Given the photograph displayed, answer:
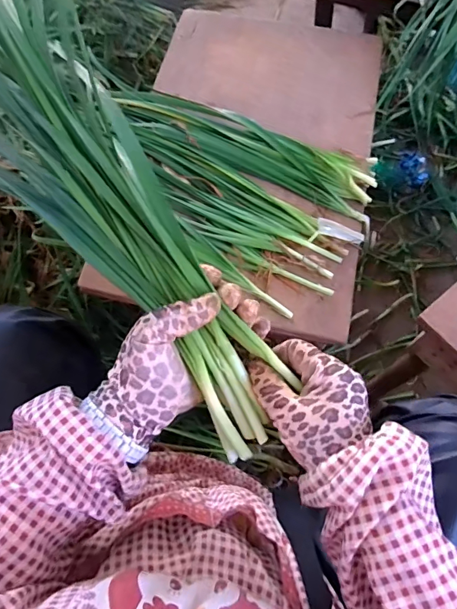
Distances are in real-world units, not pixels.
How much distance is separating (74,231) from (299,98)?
1.517 feet

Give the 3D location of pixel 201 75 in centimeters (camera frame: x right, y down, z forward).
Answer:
(-4.2, -36.2, 67.7)

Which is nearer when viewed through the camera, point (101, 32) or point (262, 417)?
point (262, 417)

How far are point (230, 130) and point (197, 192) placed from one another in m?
0.100

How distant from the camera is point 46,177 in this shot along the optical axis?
1.180 ft

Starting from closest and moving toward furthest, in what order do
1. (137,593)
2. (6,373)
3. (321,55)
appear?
(137,593)
(6,373)
(321,55)

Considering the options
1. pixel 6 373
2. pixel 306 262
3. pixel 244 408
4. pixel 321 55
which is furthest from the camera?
pixel 321 55

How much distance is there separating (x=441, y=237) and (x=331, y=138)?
484 millimetres

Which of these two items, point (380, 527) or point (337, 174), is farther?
point (337, 174)

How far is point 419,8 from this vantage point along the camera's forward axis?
65.5cm

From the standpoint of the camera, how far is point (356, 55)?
2.265ft

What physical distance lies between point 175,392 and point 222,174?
1.191 ft

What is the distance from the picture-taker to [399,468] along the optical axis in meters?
0.275

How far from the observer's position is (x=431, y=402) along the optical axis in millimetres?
440

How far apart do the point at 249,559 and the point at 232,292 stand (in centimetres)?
21.9

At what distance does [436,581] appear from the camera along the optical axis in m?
0.252

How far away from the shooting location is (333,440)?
28.9 cm

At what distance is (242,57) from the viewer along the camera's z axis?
690 millimetres

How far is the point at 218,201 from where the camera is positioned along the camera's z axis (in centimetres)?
58.0

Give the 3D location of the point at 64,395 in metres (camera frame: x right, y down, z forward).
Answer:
(-0.117, 0.065, 0.303)

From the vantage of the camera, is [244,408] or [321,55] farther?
[321,55]

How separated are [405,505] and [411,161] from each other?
0.924m

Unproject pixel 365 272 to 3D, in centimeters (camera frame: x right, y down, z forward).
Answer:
(30.5, -7.2, 94.3)
